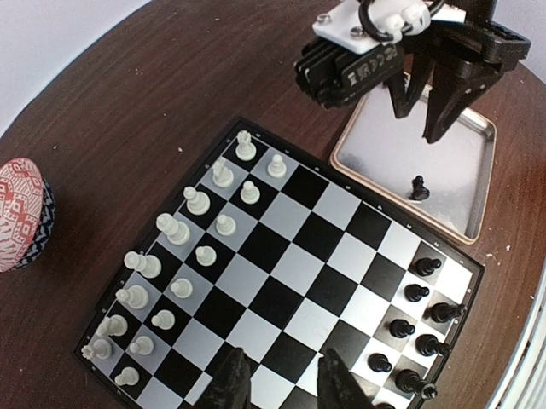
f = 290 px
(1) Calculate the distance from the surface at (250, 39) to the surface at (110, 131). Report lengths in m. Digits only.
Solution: 0.209
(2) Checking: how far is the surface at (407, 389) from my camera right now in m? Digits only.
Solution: 0.184
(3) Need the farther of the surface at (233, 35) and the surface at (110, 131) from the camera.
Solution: surface at (233, 35)
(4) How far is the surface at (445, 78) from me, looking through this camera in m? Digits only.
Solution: 0.133
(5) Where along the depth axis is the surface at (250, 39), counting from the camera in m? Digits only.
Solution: 0.327
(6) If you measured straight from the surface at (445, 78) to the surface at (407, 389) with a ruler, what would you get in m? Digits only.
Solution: 0.223
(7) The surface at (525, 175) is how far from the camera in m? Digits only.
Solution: 0.278
